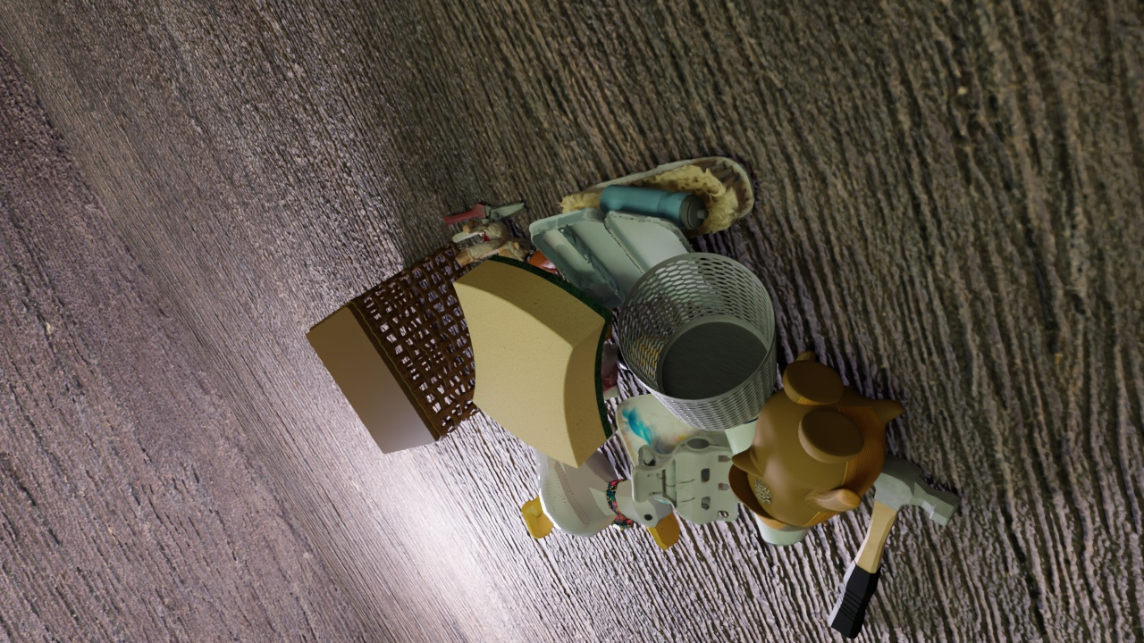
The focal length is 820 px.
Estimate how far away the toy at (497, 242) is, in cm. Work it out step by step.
Opposite edges: (454, 257), (531, 250)
Physical size across the line of sight ≈ 11.2 cm
Size in pixels = √((531 − 454)² + (257 − 250)²) = 77 px
Distance = focal length × physical size / size in pixels = 820 × 11.2 / 77 = 119.3 cm
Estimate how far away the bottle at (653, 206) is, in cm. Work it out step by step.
Opposite edges: (601, 192), (705, 216)
Physical size across the line of sight ≈ 11.5 cm
Size in pixels = √((705 − 601)² + (216 − 192)²) = 107 px
Distance = focal length × physical size / size in pixels = 820 × 11.5 / 107 = 88.1 cm
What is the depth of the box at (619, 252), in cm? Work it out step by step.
Opposite edges: (535, 246), (691, 246)
Physical size across the line of sight ≈ 18.1 cm
Size in pixels = 691 − 535 = 156 px
Distance = focal length × physical size / size in pixels = 820 × 18.1 / 156 = 95.1 cm
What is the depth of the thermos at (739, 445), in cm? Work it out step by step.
Opposite edges: (734, 427), (790, 545)
Physical size across the line of sight ≈ 16.5 cm
Size in pixels = √((790 − 734)² + (545 − 427)²) = 131 px
Distance = focal length × physical size / size in pixels = 820 × 16.5 / 131 = 103.3 cm
